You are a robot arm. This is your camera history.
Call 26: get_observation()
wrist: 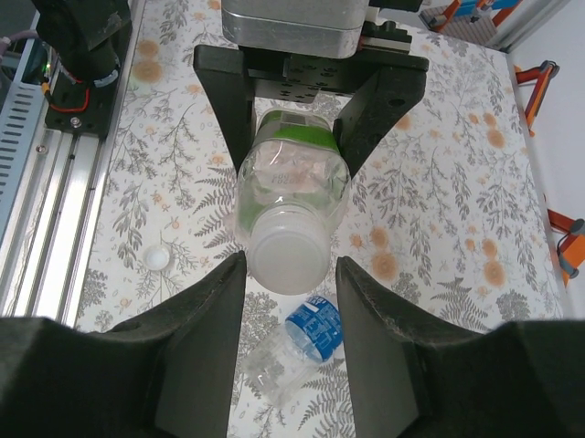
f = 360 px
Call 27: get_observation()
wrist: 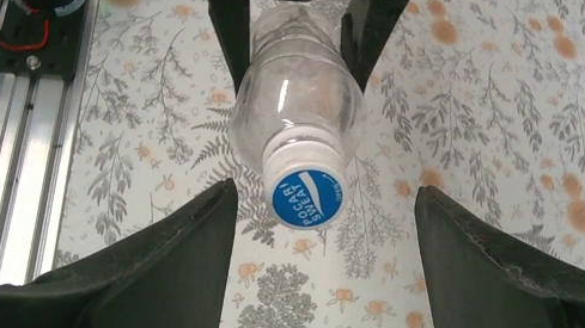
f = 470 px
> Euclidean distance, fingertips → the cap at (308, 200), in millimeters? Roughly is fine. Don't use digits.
sixteen millimetres
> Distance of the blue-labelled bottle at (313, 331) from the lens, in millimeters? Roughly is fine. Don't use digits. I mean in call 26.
three hundred ninety-four millimetres
